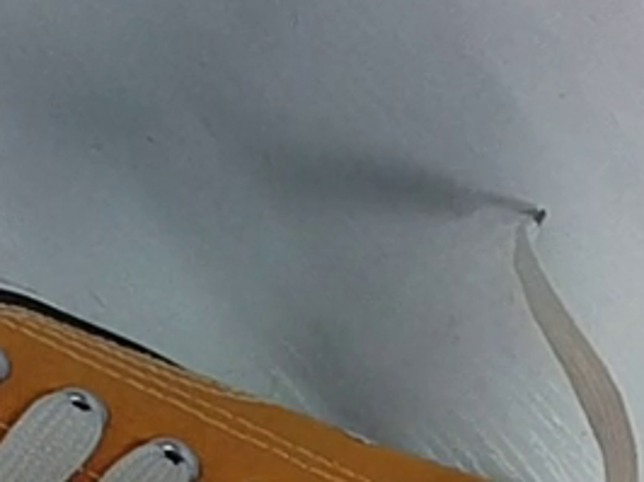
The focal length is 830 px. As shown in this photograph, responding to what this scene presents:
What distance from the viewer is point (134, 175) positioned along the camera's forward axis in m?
0.187

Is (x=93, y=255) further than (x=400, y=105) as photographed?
No

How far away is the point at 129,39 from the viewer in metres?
0.195

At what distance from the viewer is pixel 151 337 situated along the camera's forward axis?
0.590 feet

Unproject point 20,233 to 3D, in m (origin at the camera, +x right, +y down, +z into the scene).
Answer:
(-0.066, -0.001, 0.173)

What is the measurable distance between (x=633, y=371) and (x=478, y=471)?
0.064m

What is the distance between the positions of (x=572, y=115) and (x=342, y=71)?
80mm

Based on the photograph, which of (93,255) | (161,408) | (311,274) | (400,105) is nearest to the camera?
(161,408)

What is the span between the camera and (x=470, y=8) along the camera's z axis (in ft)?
0.798

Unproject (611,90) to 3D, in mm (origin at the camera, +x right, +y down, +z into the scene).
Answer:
(97, -49, 260)

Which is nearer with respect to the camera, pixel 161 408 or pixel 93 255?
pixel 161 408

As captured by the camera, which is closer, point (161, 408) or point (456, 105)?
point (161, 408)

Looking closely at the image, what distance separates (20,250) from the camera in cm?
17.2

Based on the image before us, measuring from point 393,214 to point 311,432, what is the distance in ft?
0.277

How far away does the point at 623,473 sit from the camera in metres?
0.134

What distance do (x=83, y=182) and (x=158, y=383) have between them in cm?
6.5

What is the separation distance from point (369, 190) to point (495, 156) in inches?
1.72

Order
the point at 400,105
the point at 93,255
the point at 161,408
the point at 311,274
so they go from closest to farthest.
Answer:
the point at 161,408
the point at 93,255
the point at 311,274
the point at 400,105

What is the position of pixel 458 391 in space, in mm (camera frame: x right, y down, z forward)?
(35, 39, 208)

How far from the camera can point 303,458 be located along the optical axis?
0.443 ft

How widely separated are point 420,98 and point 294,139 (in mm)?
42

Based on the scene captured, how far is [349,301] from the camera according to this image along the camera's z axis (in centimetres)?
20.2

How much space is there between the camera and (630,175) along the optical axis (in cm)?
25.4
